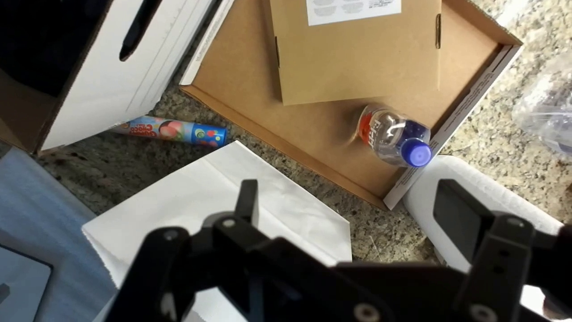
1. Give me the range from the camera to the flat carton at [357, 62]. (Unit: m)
About 0.475 meters.
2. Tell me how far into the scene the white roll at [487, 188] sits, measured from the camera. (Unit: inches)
About 17.0 inches.
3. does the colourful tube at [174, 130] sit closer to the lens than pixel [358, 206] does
Yes.
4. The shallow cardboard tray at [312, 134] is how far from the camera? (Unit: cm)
About 55.3 centimeters.
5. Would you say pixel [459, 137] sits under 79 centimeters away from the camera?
Yes.
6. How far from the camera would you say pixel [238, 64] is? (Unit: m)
About 0.517 meters.
